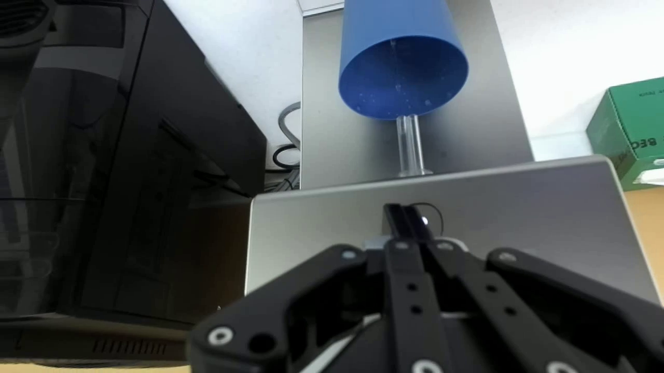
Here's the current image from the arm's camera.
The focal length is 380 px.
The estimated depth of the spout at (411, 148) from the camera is 24.0 cm.
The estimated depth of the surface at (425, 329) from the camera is 8.0 cm.
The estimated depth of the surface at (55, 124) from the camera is 29.4 cm.
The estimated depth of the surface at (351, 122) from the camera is 32.7 cm.
